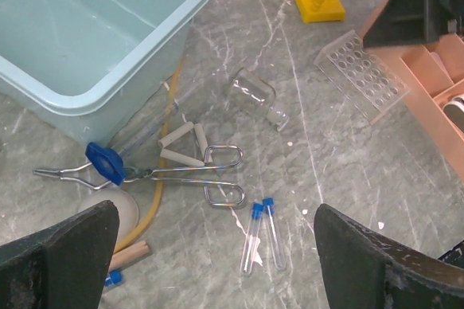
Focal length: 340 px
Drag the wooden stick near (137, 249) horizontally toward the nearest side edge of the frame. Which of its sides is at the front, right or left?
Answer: left
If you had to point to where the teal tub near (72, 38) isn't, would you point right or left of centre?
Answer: right
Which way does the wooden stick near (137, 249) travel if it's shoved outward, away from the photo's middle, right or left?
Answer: left
